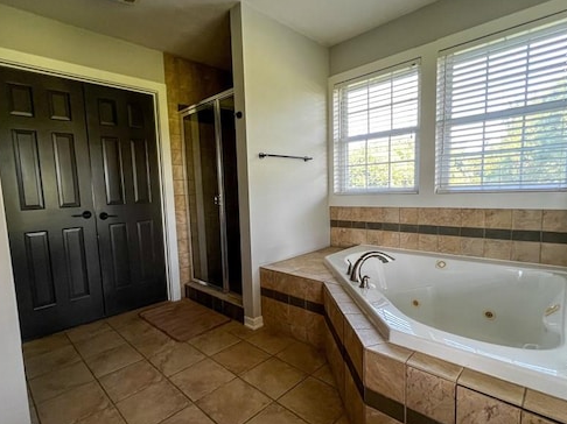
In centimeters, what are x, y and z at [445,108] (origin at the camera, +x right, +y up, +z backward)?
(120, 77, -240)

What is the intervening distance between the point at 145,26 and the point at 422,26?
7.09 feet

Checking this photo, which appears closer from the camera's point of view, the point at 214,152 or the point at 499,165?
the point at 499,165

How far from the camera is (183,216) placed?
2919mm

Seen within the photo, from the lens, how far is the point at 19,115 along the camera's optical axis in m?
1.97

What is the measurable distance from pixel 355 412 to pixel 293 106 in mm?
2222

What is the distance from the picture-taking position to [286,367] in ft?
5.92

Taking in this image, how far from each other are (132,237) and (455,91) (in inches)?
113

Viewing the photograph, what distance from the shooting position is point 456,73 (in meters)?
2.35

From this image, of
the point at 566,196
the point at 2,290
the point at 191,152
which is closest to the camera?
the point at 2,290

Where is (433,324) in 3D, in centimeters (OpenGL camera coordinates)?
(100, -77, -210)

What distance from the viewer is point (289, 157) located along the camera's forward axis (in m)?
2.56

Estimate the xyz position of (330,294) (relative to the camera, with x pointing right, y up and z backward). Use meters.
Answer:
(0.27, -0.50, -1.81)

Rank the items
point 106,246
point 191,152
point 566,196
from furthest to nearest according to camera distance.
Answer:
point 191,152 > point 106,246 > point 566,196

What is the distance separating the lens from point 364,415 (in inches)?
46.5

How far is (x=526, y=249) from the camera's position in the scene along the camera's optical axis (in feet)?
7.04

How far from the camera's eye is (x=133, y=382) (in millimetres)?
1625

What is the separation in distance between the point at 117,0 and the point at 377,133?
7.28ft

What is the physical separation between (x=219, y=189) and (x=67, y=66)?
148 cm

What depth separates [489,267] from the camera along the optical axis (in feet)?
6.85

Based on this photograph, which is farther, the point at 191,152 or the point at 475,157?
the point at 191,152

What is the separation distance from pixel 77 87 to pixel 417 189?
284 centimetres
